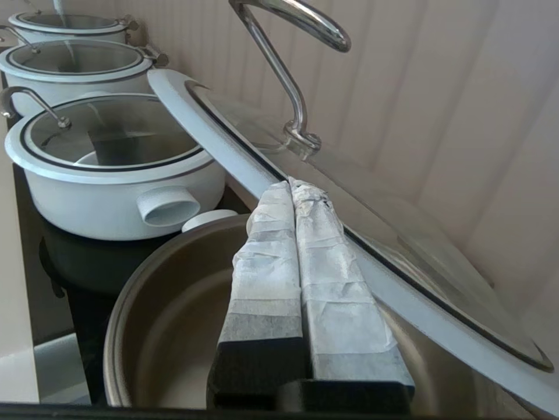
distance camera the spot at (62,220)
(Unit: cm)
=> 52.3 cm
What's the depth to the spot at (486,258)? (Unit: cm)
=> 39.0 cm
Is the spot at (103,221) set back farther from the camera than the spot at (471,17)? Yes or no?
=> Yes
What's the camera depth reading for the spot at (409,94)? (Unit: cm)
=> 42.6 cm
